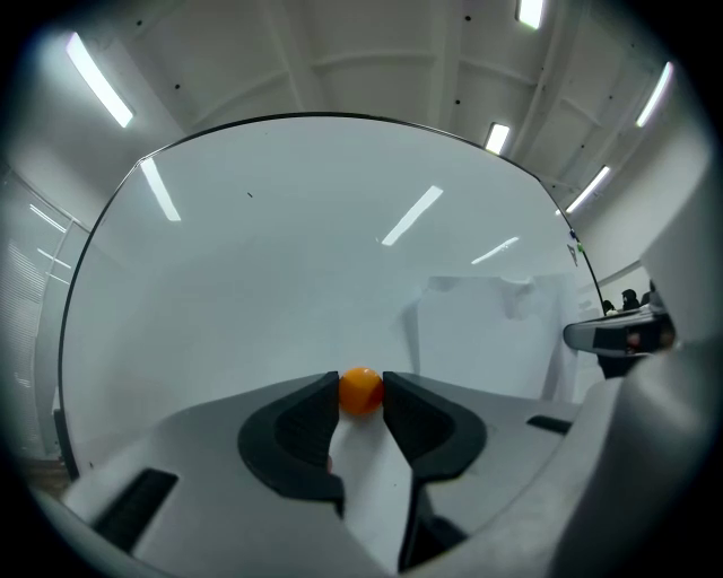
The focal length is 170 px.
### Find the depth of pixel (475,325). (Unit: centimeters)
13.1 centimeters.

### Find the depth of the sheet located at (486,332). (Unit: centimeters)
13.1 centimeters.

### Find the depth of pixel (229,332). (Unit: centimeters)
10.5 centimeters.

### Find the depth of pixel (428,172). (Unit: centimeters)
21.0 centimeters.

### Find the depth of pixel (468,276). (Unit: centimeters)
15.0 centimeters.

